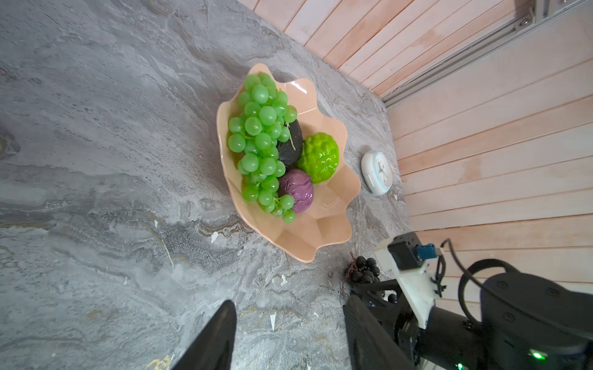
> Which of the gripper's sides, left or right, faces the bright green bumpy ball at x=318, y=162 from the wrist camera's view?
right
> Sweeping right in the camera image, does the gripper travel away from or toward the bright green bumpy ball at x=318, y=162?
toward
